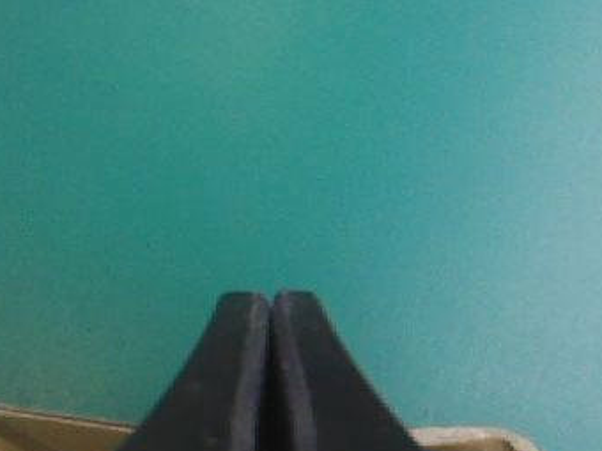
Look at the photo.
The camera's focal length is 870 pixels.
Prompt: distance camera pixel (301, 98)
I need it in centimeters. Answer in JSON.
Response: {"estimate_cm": 37.5}

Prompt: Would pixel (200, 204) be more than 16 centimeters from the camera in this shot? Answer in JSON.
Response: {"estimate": true}

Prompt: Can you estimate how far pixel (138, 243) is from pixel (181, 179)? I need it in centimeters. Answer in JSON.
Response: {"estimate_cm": 3.2}

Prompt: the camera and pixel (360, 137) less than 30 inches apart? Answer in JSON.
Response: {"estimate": true}

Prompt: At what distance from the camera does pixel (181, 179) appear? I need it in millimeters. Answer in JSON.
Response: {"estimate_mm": 370}

